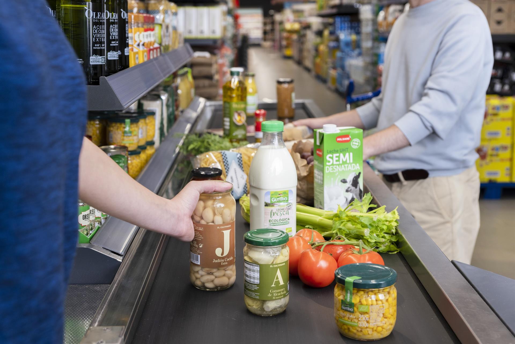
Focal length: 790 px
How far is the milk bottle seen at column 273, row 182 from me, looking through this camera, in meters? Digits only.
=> 1.66
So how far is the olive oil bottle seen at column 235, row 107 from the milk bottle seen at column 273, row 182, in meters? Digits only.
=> 0.98
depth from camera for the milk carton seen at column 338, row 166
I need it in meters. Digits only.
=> 1.82
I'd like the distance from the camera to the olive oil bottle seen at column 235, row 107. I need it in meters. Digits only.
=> 2.61
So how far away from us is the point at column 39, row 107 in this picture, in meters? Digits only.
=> 1.10
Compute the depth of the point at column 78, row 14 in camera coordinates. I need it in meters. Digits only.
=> 1.57
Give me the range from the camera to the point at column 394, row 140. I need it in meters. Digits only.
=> 2.29
